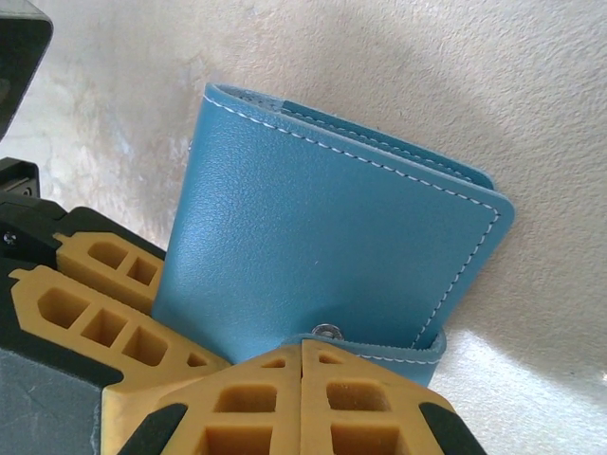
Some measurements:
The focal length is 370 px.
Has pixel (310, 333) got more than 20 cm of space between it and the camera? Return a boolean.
False
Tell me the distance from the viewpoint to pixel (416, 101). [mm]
About 96 mm.
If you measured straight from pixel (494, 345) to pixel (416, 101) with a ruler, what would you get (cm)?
About 6.7 cm.
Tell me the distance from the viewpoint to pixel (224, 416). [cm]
About 6.0 cm.
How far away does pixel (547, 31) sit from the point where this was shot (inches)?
About 3.0 in.
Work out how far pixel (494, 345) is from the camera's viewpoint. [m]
About 0.097 m.
